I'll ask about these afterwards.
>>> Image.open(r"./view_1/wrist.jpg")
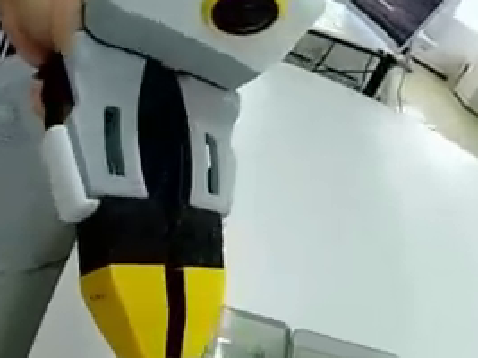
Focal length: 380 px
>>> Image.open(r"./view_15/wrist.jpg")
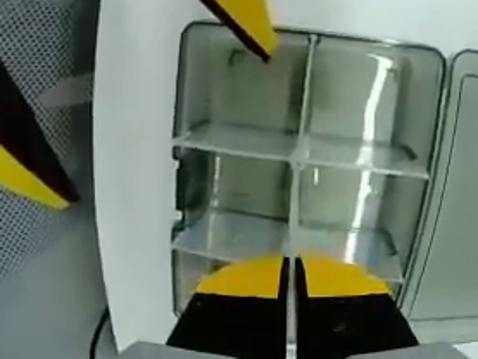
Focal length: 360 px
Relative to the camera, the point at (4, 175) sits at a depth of 0.079 metres.
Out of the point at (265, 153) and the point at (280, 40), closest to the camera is the point at (265, 153).
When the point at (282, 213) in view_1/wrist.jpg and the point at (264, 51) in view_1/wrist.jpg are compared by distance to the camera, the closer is the point at (264, 51) in view_1/wrist.jpg.
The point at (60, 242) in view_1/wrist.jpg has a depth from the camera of 0.336 metres.
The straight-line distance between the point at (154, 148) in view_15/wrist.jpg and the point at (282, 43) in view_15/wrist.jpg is 0.101 metres.
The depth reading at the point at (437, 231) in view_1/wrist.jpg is 0.539 metres.
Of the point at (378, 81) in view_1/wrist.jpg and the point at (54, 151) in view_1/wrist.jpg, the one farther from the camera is the point at (378, 81) in view_1/wrist.jpg.
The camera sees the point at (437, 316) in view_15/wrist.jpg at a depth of 0.185 metres.
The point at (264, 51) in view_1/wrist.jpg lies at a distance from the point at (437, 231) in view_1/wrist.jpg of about 0.514 metres.
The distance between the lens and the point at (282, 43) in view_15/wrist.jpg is 0.185 metres.
